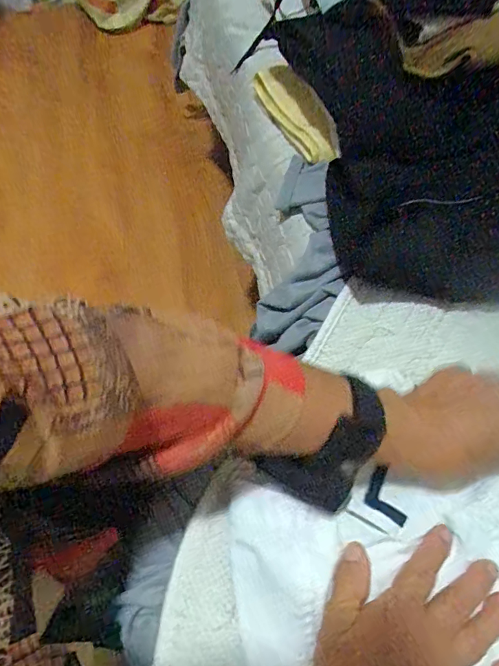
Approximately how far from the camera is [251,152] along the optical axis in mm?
605

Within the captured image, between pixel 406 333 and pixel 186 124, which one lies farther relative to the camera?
pixel 186 124

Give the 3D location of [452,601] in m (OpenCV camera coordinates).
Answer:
(0.144, 0.190, 0.313)

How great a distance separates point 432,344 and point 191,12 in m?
0.782

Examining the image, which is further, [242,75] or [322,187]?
[242,75]

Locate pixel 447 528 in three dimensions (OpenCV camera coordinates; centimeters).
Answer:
(15.0, 14.8, 33.5)

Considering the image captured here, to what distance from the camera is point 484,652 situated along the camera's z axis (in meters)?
0.301

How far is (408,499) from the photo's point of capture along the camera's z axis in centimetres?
33.9

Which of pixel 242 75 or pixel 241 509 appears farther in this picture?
pixel 242 75

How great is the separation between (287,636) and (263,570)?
42 millimetres

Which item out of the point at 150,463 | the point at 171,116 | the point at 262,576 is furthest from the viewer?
the point at 171,116

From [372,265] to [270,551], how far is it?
0.913 feet

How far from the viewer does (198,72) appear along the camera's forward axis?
2.721ft

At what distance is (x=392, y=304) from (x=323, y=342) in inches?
3.03

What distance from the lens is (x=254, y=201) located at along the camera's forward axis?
0.598 m

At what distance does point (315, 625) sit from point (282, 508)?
76mm

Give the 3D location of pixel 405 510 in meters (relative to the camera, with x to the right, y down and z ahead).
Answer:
(0.119, 0.135, 0.336)

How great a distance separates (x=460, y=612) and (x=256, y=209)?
1.590ft

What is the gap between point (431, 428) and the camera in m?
0.311

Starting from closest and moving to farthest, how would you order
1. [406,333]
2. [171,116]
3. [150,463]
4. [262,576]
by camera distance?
[150,463] → [262,576] → [406,333] → [171,116]

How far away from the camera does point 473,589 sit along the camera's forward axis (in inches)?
12.61

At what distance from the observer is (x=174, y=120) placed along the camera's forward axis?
107.9cm

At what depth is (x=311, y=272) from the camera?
45.2cm
